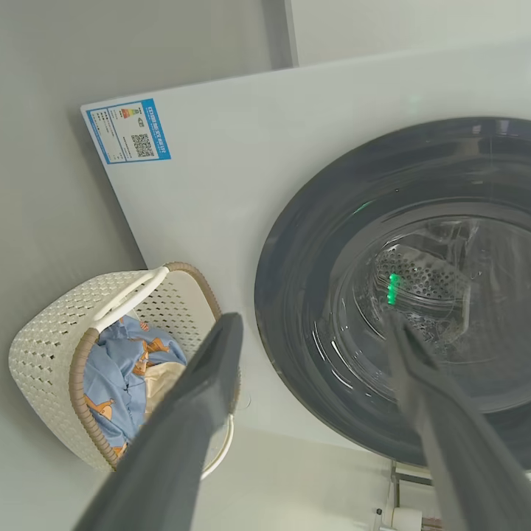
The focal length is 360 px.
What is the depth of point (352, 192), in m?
0.327
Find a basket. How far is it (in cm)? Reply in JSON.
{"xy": [159, 307], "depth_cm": 47.8}
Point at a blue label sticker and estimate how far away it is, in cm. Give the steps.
Position in the image: (126, 124)
Edges: (123, 104), (133, 161)
Apparent size = sqrt((133 - 123)**2 + (161 - 104)**2) = 58 px
Real size ~ 6.3 cm
Distance from the camera = focal length * real size / apparent size = 360 * 6.3 / 58 = 39.1 cm
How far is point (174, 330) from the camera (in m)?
0.494
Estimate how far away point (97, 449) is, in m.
0.332
